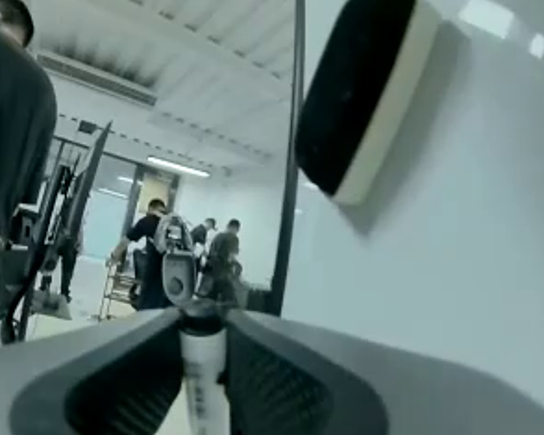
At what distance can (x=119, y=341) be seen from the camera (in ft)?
0.250

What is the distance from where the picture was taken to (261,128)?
3.915 metres

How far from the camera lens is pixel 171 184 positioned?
4.694 metres

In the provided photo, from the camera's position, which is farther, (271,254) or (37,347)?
(271,254)

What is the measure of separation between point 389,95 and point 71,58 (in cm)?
354.9

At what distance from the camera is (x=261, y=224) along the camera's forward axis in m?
4.663

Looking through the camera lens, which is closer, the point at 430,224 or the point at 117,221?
the point at 430,224

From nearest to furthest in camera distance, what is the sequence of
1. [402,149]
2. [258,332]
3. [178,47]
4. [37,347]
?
[37,347] → [258,332] → [402,149] → [178,47]

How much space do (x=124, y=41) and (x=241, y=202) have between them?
340.1cm

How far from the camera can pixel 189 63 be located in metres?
2.498

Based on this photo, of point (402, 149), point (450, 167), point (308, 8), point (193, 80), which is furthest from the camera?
point (193, 80)

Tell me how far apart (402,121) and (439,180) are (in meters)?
0.038

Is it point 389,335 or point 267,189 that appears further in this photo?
point 267,189

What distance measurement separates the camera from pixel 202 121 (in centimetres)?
380.9

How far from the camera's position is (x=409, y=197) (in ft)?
0.451

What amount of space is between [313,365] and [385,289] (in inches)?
3.27

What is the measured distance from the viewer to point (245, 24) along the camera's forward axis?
1.983 meters

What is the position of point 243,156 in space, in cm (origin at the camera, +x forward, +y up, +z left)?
(461.9, 102.2, 46.4)

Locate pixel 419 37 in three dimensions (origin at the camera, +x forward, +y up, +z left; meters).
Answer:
(0.114, 0.081, -0.074)

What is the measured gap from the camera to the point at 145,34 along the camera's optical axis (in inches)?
71.16

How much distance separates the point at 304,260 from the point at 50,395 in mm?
182

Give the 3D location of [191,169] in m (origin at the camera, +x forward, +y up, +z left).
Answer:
(4.577, 0.810, 1.360)

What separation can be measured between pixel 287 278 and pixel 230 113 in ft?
12.025
